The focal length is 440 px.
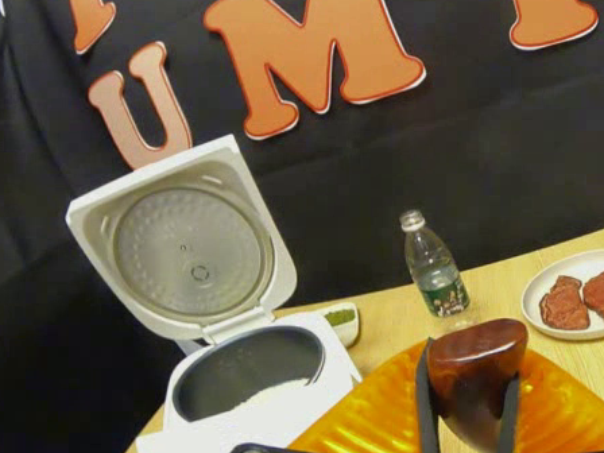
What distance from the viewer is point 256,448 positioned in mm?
85

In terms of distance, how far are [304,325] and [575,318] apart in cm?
32.8

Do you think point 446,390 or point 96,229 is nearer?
point 446,390

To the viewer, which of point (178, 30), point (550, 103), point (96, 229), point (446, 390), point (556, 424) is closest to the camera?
point (556, 424)

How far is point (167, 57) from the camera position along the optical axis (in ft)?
2.590

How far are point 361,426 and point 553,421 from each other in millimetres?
47

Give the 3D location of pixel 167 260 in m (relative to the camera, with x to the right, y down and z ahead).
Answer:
(-0.162, 0.050, 0.495)

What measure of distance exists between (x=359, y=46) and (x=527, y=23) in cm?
28.4

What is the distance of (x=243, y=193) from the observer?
18.59 inches

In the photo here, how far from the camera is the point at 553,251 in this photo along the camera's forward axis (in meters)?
0.647

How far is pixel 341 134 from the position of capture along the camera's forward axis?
73.3 cm

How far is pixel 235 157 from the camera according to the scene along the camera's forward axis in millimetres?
451

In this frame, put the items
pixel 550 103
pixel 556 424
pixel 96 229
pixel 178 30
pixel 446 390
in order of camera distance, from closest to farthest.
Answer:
pixel 556 424 → pixel 446 390 → pixel 96 229 → pixel 550 103 → pixel 178 30

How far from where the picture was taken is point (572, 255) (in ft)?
1.980

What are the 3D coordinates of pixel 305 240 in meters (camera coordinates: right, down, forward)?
(0.006, 0.032, 0.868)

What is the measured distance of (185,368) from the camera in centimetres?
48.6

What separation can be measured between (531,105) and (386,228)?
1.195 feet

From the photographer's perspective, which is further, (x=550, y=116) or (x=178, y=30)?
(x=178, y=30)

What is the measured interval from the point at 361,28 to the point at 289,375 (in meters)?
0.592

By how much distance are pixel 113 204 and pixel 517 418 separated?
1.487 ft

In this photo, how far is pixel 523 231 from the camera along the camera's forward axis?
2.302 ft

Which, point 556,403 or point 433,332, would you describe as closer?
point 556,403

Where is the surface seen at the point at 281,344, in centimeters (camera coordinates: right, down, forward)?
(-3.4, 16.0, 50.6)
